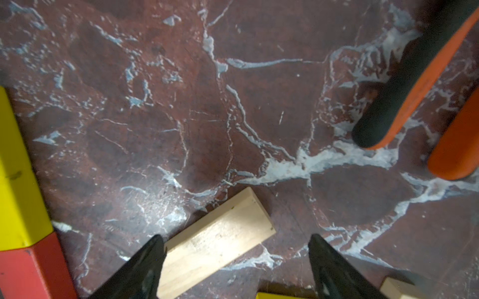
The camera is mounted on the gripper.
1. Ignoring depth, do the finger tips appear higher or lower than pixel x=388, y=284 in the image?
higher
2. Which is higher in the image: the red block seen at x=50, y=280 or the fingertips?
the fingertips
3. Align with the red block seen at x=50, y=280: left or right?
left
